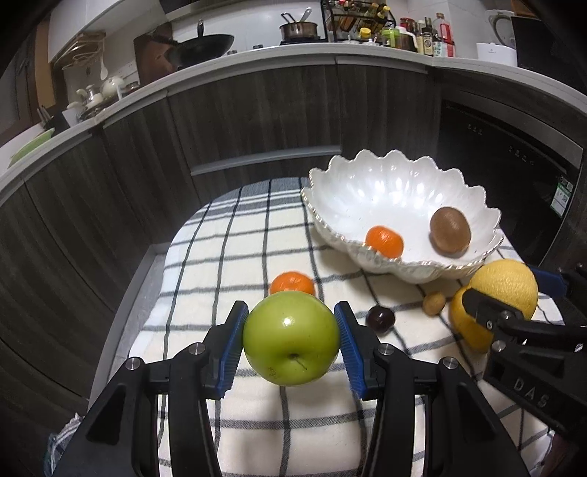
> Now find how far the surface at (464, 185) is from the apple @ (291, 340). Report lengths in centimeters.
I get 37.5 cm.
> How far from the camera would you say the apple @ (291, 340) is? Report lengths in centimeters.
About 8.7 cm from the camera.
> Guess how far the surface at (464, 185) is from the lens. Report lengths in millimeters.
Depth: 281 mm.
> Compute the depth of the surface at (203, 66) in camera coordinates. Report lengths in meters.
The surface at (203, 66) sits about 0.509 m away.
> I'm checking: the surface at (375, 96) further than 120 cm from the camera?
No.
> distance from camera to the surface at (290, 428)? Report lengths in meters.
I'd say 0.144 m.
